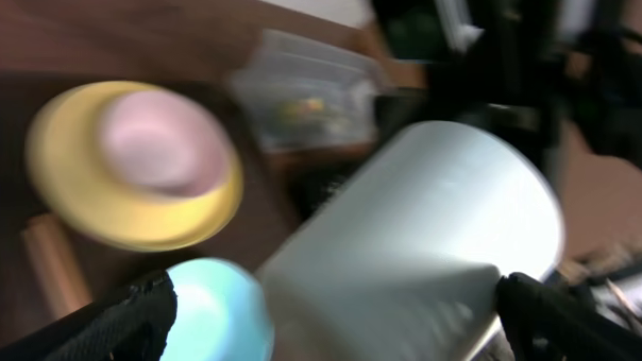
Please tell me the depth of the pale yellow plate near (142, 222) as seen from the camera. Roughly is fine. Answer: About 0.32 metres.
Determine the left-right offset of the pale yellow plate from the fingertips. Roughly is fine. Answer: 0.18 metres to the left.
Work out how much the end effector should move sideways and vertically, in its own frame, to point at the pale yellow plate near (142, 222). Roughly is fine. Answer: 0.18 metres to the left / 0.11 metres down.
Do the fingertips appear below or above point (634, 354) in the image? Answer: Above.
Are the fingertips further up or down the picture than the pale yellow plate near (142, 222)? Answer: Down.
